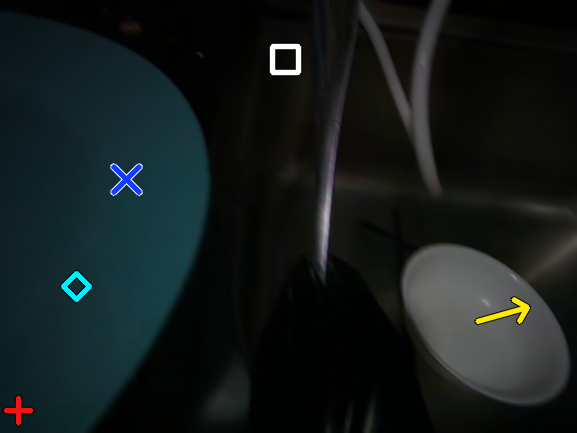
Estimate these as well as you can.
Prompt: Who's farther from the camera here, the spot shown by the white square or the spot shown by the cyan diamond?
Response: the spot shown by the white square

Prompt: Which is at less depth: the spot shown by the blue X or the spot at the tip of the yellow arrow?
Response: the spot shown by the blue X

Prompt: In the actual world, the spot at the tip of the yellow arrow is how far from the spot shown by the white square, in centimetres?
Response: roughly 33.3 cm

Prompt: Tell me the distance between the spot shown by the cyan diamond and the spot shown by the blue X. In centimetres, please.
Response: roughly 3.9 cm

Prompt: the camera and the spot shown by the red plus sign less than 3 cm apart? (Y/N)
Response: N

